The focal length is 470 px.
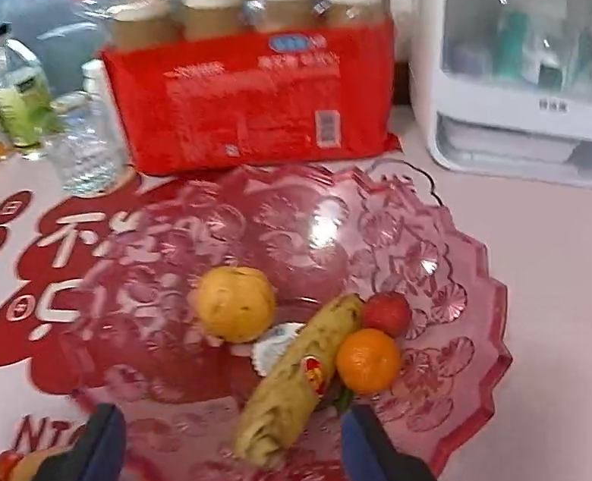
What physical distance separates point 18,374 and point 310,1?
1.376 feet

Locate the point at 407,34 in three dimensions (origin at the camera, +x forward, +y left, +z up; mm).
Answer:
(486, -132, 236)

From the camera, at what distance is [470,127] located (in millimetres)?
449

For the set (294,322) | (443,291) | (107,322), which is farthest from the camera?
(294,322)

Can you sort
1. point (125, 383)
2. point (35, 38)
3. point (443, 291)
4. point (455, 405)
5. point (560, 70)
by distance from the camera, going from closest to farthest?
point (455, 405)
point (125, 383)
point (443, 291)
point (560, 70)
point (35, 38)

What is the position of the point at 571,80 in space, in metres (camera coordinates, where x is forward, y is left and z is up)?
(0.384, -0.277, 0.164)

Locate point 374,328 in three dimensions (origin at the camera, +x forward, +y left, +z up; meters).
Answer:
(0.295, -0.052, -0.056)

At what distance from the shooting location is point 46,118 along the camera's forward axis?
55.0 centimetres

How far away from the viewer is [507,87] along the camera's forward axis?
1.291 feet

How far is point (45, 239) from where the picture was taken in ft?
1.43

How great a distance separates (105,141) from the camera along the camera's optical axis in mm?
485

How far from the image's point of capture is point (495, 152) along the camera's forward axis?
470mm

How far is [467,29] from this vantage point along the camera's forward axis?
38.0cm

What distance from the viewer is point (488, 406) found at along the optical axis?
212mm

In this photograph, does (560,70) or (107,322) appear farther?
(560,70)

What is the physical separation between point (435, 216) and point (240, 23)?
250 millimetres

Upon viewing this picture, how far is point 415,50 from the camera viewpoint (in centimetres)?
46.6

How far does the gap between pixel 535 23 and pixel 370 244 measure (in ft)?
0.92

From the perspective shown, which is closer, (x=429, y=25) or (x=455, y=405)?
(x=455, y=405)

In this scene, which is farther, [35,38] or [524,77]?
[35,38]

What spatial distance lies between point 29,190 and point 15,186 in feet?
0.11

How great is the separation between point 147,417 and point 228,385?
73mm

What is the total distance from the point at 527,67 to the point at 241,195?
30.7 centimetres
